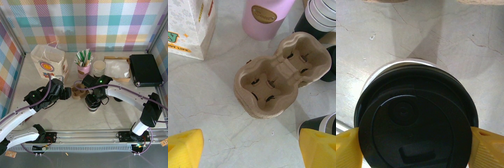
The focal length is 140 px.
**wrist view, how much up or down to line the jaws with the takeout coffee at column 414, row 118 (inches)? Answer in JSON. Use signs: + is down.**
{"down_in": -0.8}

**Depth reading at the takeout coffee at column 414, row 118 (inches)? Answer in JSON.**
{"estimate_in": 3.1}

